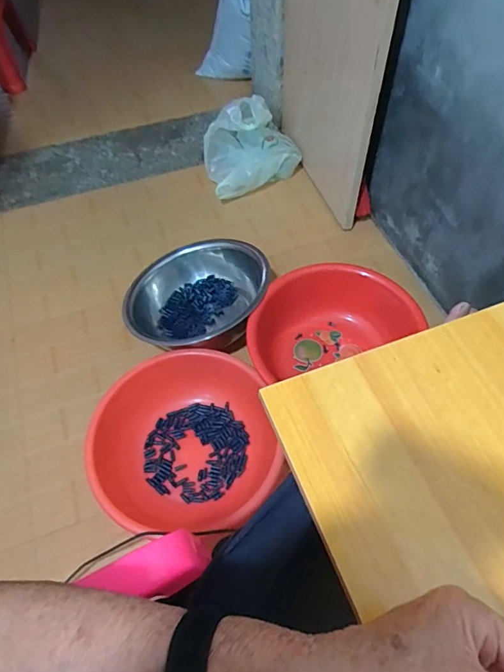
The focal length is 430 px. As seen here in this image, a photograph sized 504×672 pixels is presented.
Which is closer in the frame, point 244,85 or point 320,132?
point 320,132

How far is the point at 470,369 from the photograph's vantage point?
39.8 cm

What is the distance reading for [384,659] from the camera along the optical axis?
18.8 cm

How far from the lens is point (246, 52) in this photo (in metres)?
1.534

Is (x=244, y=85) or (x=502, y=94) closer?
(x=502, y=94)

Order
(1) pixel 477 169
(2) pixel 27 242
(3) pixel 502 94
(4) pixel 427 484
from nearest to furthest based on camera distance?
1. (4) pixel 427 484
2. (3) pixel 502 94
3. (1) pixel 477 169
4. (2) pixel 27 242

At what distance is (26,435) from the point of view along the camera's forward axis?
923 mm

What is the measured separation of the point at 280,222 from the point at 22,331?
0.725 metres

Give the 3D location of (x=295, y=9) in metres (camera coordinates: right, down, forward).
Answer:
(0.110, -0.824, 1.122)

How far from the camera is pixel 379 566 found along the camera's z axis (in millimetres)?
310

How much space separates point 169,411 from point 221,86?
4.018 feet

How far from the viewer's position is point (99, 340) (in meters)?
1.013

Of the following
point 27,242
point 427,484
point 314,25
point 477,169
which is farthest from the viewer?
point 27,242

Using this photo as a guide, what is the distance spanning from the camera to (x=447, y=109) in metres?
0.844

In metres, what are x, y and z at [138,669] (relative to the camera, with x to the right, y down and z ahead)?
(-0.057, 0.167, 0.213)

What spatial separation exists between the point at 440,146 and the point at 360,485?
0.808 metres

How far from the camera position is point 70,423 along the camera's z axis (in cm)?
91.1

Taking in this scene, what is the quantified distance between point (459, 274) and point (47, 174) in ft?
3.824

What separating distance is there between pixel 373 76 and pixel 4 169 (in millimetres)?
1097

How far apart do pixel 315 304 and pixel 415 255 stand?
1.081 feet

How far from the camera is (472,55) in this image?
0.750 metres

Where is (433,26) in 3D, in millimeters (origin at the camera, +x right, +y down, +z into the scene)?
(339, -576, 817)

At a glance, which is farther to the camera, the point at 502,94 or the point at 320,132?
the point at 320,132
